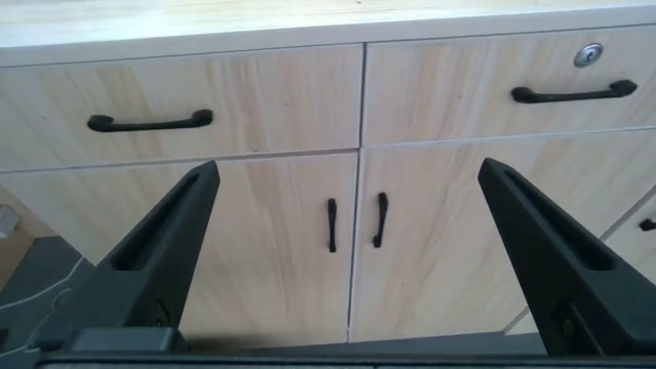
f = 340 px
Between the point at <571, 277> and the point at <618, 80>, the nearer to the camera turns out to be the point at <571, 277>.
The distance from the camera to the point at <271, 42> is 31.7 centimeters.
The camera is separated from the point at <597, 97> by 40.5 centimeters.
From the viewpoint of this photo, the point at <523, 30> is 34.3 centimeters away.
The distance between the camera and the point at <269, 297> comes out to 75.8 centimeters.
